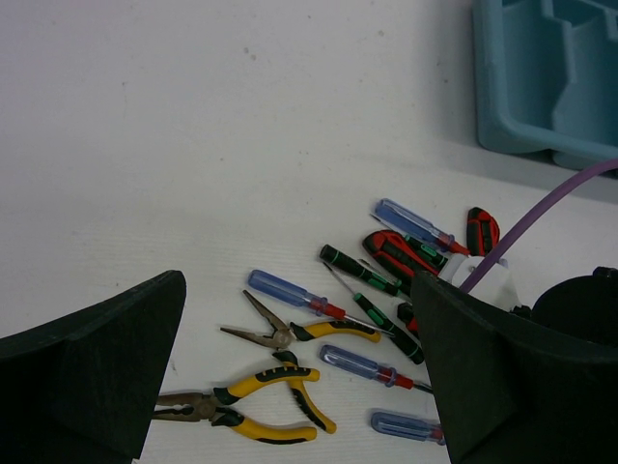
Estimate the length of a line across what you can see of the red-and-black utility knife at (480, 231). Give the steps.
Physical size ≈ 4.1 cm
Opposite edges: (466, 231), (499, 231)
Apparent size = 499 − 466 = 33 px
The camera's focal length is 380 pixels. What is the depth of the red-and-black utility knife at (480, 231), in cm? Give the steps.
Distance from the camera = focal length × physical size ÷ apparent size = 380 × 4.1 ÷ 33 = 47.2 cm
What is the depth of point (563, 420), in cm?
6.2
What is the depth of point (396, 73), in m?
0.48
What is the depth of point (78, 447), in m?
0.08
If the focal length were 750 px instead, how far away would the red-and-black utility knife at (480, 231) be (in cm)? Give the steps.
Distance from the camera = focal length × physical size ÷ apparent size = 750 × 4.1 ÷ 33 = 93.2 cm
